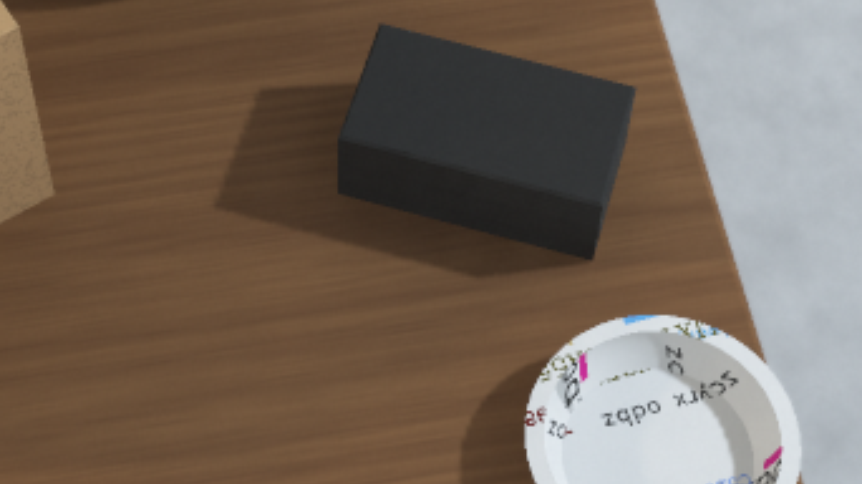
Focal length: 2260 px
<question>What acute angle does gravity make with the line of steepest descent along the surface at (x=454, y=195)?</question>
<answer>0 degrees</answer>
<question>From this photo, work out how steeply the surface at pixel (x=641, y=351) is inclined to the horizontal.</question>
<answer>62 degrees</answer>
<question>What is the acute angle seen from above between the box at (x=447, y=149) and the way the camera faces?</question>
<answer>77 degrees</answer>
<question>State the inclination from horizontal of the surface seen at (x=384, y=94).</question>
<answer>0 degrees</answer>
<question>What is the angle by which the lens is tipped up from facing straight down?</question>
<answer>30 degrees</answer>
